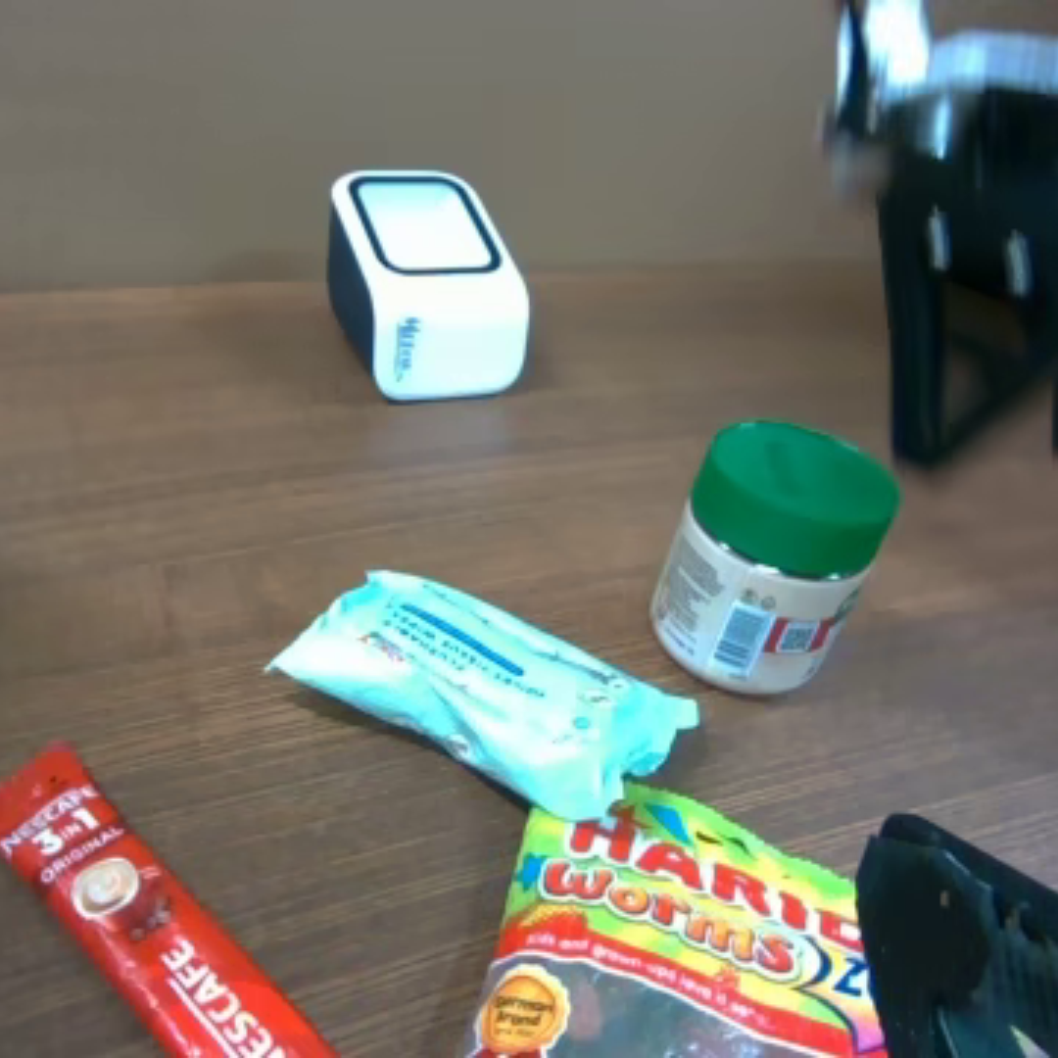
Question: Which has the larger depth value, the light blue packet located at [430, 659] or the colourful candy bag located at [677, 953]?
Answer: light blue packet

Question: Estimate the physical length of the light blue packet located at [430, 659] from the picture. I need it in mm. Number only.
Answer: 120

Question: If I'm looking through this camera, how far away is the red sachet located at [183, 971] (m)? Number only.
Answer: 0.242

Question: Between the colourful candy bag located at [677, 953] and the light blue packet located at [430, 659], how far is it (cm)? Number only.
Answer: 11.9

